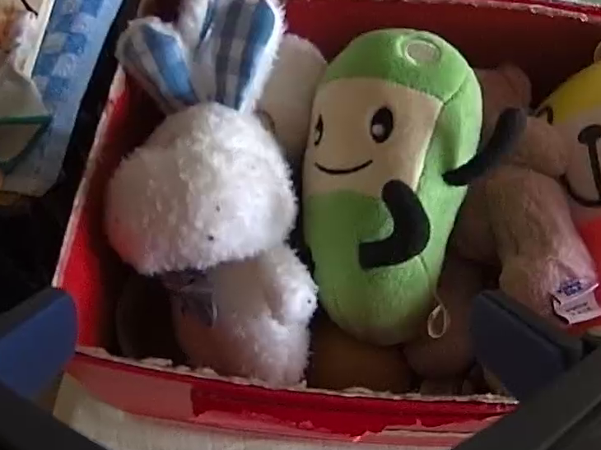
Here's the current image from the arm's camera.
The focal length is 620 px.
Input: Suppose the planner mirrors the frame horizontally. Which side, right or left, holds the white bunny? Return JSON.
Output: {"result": "right"}
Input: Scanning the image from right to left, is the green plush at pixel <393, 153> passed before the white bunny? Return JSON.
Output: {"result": "yes"}
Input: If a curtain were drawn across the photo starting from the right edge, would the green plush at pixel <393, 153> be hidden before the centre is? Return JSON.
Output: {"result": "yes"}
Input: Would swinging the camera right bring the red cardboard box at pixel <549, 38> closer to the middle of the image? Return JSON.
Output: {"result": "yes"}
